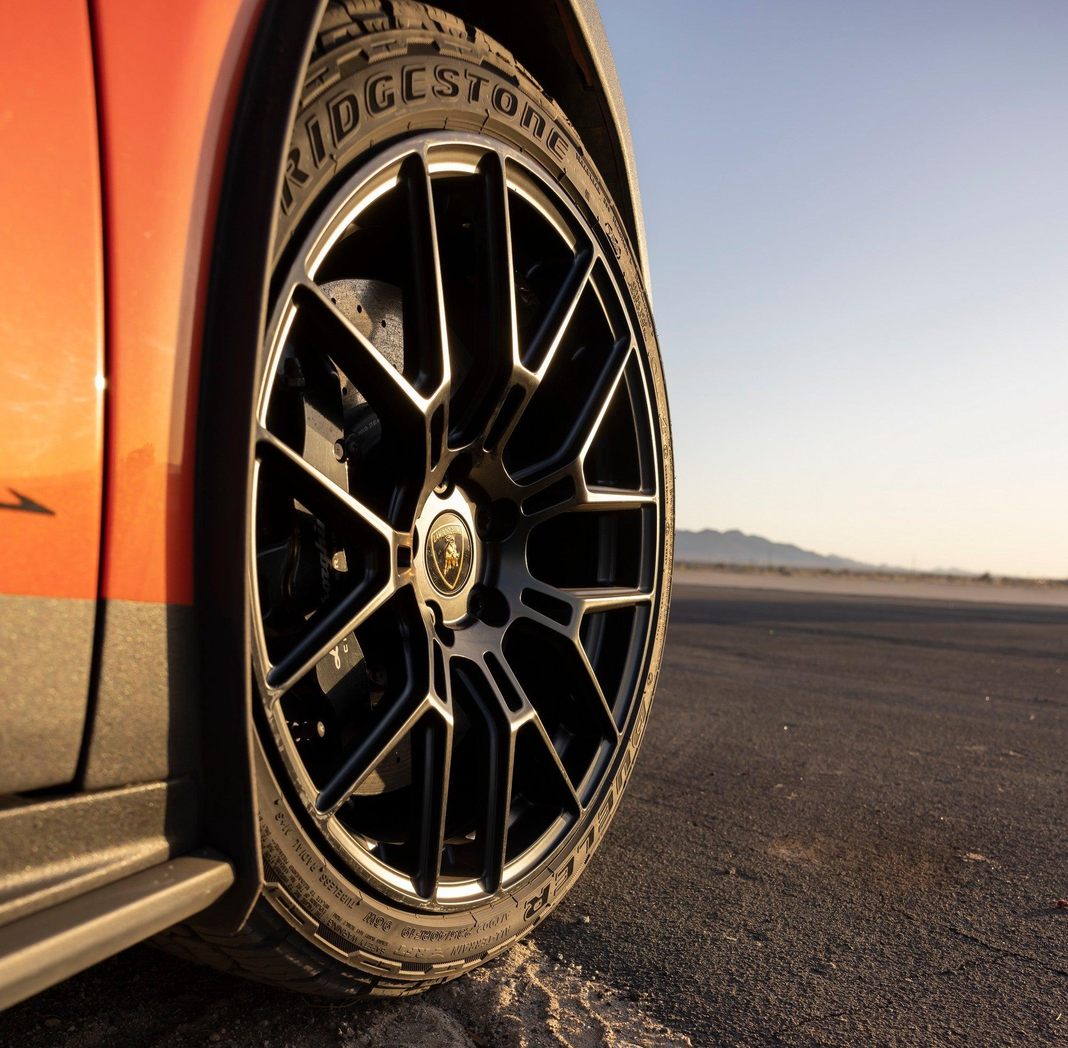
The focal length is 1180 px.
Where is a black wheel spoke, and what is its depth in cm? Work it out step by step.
Position in the image: (428, 797)
Endpoints: (426, 898), (432, 712)
Size in the image = √((432 - 426)² + (898 - 712)²) = 186 px
True size ≈ 13.1 cm
Depth = focal length · true size / size in the image = 1180 · 13.1 / 186 = 83.1 cm
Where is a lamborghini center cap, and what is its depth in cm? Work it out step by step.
Position in the image: (448, 553)
Endpoints: (447, 596), (449, 510)
Size in the image = √((449 - 447)² + (596 - 510)²) = 86 px
True size ≈ 6.6 cm
Depth = focal length · true size / size in the image = 1180 · 6.6 / 86 = 90.6 cm
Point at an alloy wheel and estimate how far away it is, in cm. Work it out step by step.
Position in the image: (452, 522)
Endpoints: (446, 906), (457, 138)
Size in the image = √((457 - 446)² + (906 - 138)²) = 768 px
True size ≈ 59.3 cm
Depth = focal length · true size / size in the image = 1180 · 59.3 / 768 = 91.1 cm
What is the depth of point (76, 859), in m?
0.603
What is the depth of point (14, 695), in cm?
58.3
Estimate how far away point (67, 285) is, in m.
0.597
